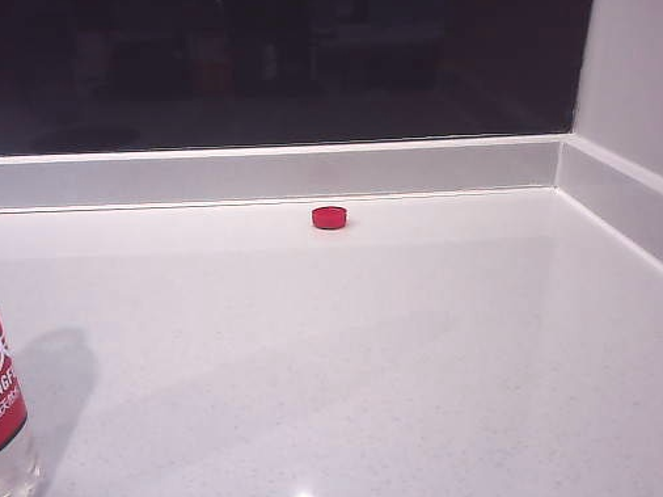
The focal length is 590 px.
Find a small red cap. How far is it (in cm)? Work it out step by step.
Position in the image: (329, 218)
Edge pixels: (312, 217), (345, 217)
Apparent size = 345 − 312 = 33 px
True size ≈ 3.0 cm
Distance from the camera = focal length × true size ÷ apparent size = 590 × 3.0 ÷ 33 = 53.6 cm
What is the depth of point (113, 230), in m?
0.565
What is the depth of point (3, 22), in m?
0.567
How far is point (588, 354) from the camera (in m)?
0.343
